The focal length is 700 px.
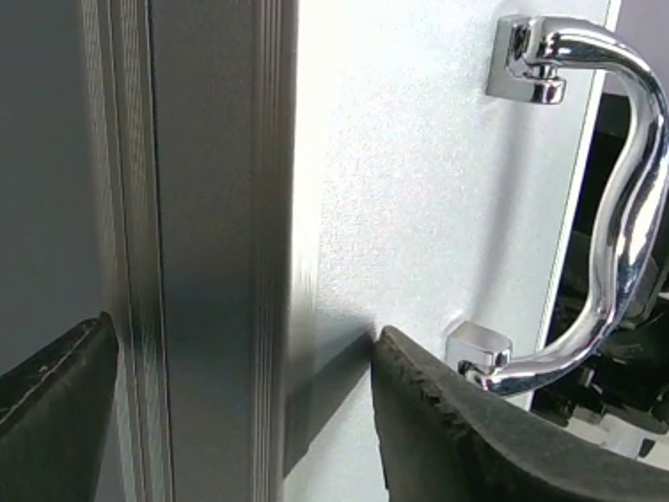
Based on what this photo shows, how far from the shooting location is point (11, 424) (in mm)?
84

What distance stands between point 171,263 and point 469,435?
0.208 feet

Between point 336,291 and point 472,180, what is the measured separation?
0.053m

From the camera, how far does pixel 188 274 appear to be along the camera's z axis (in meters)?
0.124

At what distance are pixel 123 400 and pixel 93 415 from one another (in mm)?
30

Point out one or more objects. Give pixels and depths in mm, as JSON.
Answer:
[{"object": "handle", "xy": [616, 226], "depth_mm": 176}]

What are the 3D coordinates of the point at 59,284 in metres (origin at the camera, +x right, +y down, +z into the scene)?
(-0.063, 0.008, 0.153)

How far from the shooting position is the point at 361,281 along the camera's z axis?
0.134 meters

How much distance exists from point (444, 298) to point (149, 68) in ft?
0.302

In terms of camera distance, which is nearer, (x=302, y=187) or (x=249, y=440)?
(x=302, y=187)

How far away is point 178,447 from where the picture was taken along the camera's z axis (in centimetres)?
14.7

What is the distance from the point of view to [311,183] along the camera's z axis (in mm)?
110

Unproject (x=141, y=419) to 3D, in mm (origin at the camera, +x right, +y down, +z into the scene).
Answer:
(-43, 38, 151)

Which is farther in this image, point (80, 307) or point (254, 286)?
point (80, 307)

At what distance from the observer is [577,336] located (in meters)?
0.191

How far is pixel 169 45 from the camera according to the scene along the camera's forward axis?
10.9 centimetres

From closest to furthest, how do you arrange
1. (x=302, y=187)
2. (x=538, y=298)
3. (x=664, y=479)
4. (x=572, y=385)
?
(x=664, y=479) → (x=302, y=187) → (x=538, y=298) → (x=572, y=385)

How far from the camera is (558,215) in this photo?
228 millimetres
